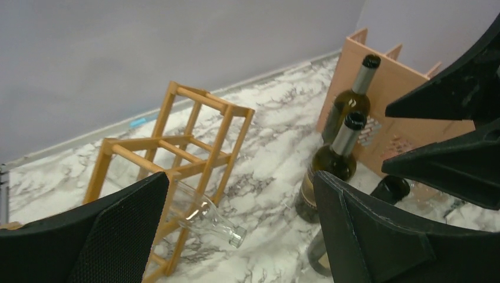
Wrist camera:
Query: Provide the 3D position vector of the wine bottle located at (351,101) in the camera's frame, axes x forward, y left, z up, in millimetres.
Result: (491, -192, 83)
